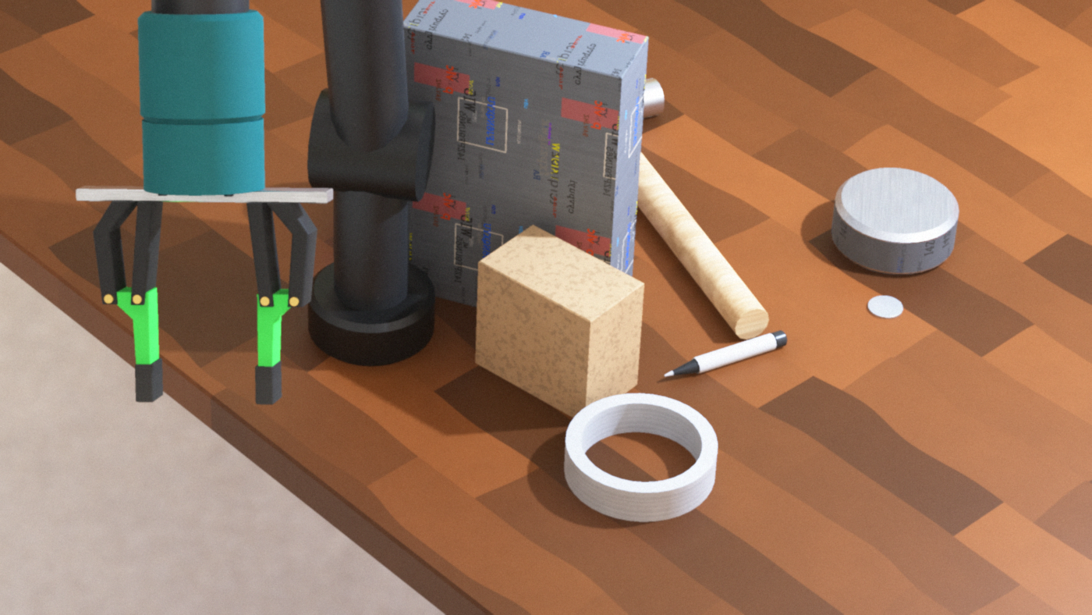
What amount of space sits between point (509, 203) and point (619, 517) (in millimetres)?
231

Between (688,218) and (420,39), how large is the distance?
26.2 cm

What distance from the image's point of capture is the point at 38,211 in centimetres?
218.5

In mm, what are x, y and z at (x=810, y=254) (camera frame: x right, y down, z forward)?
(182, -37, 2179)

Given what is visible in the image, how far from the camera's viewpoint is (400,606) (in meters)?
2.961

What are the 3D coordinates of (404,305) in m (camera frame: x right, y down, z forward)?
(-0.092, -0.001, 2.060)

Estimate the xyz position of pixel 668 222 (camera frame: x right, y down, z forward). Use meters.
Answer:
(0.084, -0.058, 2.164)

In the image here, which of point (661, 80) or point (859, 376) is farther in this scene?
point (661, 80)

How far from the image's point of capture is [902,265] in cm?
215.3

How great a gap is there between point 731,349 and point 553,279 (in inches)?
5.62

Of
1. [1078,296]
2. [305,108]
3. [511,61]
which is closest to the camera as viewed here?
[511,61]

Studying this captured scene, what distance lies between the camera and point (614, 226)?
2.041 metres

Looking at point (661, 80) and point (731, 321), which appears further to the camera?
point (661, 80)

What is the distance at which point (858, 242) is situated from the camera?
7.069ft

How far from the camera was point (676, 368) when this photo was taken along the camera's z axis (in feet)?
6.768

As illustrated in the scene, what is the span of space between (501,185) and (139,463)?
1144mm

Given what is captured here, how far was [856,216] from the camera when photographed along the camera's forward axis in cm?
215.6

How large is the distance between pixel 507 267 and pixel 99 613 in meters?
1.049

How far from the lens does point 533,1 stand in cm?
241.8

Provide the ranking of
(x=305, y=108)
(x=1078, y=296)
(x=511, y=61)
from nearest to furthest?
(x=511, y=61) < (x=1078, y=296) < (x=305, y=108)

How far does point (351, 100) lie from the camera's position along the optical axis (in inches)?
76.21

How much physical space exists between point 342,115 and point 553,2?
0.496 meters

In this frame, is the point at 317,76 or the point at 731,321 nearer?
the point at 731,321
